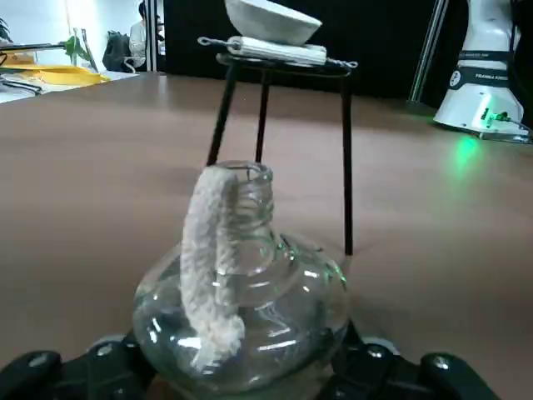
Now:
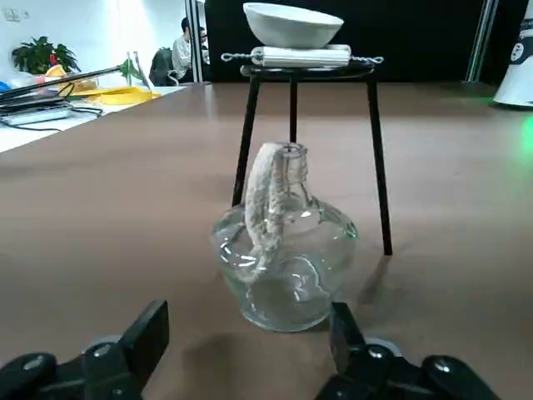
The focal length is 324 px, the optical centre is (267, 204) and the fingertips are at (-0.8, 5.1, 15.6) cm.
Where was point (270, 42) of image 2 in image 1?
[248, 32]
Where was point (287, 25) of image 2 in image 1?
[268, 17]
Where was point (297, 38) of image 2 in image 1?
[277, 32]
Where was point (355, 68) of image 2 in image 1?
[332, 69]
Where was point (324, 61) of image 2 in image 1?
[302, 58]
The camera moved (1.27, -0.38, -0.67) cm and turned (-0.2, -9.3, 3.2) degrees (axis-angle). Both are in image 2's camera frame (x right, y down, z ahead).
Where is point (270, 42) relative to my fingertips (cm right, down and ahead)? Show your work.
Same point in image 1: (248, 32)
Lens distortion: small
Corrected for the turn = (248, 32) rotated by (0.2, 9.3, -3.2) degrees = (291, 30)
Parallax in x = 291 − 270 = 21 px
Pixels from centre = 291 − 267 = 24 px
Depth = (focal length × move right − pixels from centre × move ahead) ÷ parallax = (324 × 1.27 − 24 × (-0.67)) ÷ 21 = (411.48 − (-16.08)) ÷ 21 = 427.56 ÷ 21 = 20.4 cm
Right of the camera ≈ 0.1 cm
Down from the camera ≈ -10.4 cm
Offset = (right, down, depth) − fingertips = (0.1, -10.4, 20.4) − (-0.8, 5.1, 15.6) = (0.9, -15.5, 4.8) cm
Between the fingers? no
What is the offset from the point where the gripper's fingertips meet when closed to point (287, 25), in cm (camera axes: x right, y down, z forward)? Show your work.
Same point in image 1: (268, 17)
Lens distortion: small
Corrected for the turn = (268, 17) rotated by (0.2, 9.3, -3.2) degrees = (310, 12)
Parallax in x = 310 − 287 = 23 px
Pixels from centre = 310 − 267 = 43 px
Depth = (focal length × move right − pixels from centre × move ahead) ÷ parallax = (324 × 1.27 − 43 × (-0.67)) ÷ 23 = (411.48 − (-28.81)) ÷ 23 = 440.29 ÷ 23 = 19.1 cm
Right of the camera = (x − centre x) × depth ÷ focal length = (287 − 267) × 19.1 ÷ 324 = 1.2 cm
Down from the camera = (y − centre y) × depth ÷ focal length = (25 − 204) × 19.1 ÷ 324 = -10.6 cm
Offset = (right, down, depth) − fingertips = (1.2, -10.6, 19.1) − (-0.8, 5.1, 15.6) = (2.0, -15.7, 3.5) cm
Between the fingers? no
